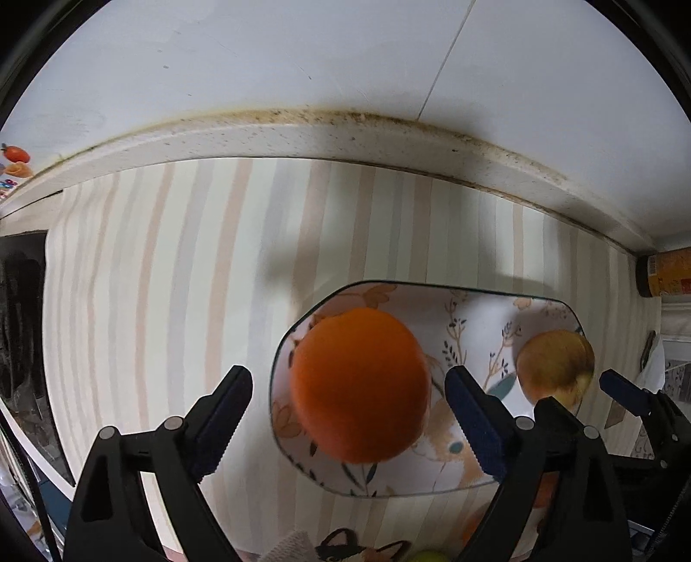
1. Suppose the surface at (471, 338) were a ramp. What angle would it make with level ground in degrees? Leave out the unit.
9
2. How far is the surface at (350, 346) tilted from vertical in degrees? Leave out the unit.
60
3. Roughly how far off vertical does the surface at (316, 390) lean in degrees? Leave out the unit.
64
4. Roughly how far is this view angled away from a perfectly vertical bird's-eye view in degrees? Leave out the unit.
6
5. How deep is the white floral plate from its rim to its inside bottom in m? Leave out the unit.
0.021
